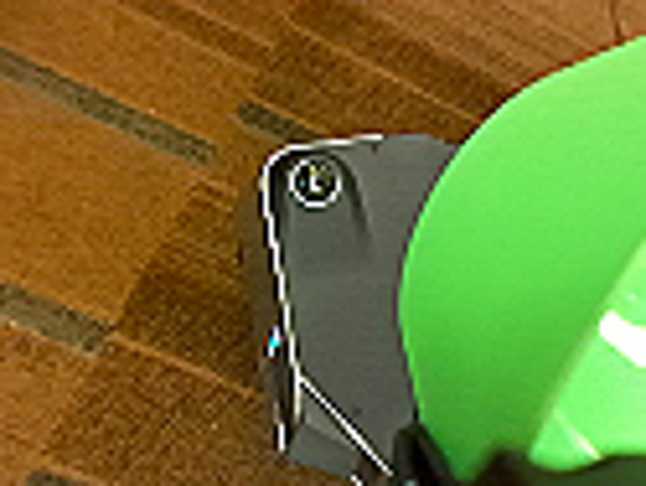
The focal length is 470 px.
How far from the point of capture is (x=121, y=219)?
0.752 meters

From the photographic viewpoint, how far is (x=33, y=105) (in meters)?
0.774

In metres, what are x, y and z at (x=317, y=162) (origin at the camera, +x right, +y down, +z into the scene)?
(-0.005, -0.089, 0.518)

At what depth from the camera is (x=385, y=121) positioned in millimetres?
899

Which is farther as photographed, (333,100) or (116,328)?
(333,100)

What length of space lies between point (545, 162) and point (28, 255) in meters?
0.774

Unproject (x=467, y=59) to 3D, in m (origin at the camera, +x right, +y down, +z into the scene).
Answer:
(0.309, -0.392, 0.981)

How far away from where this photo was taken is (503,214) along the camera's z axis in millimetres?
121

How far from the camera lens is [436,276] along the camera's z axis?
135 mm

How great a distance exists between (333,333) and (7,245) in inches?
20.86

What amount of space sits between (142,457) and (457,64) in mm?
915

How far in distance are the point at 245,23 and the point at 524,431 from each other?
36.85 inches

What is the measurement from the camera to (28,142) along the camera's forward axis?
29.83 inches

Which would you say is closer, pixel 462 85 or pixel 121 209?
pixel 121 209

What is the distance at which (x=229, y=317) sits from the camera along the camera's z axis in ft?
2.438

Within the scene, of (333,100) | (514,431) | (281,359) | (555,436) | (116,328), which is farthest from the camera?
(333,100)

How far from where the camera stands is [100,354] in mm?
701

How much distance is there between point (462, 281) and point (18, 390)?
741 mm

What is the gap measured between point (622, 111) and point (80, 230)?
769mm

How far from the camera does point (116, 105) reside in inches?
31.52

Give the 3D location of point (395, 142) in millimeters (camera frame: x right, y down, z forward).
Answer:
(86, -120, 553)

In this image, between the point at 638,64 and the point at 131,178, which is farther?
the point at 131,178

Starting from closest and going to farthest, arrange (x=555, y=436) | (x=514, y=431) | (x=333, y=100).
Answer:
(x=514, y=431)
(x=555, y=436)
(x=333, y=100)
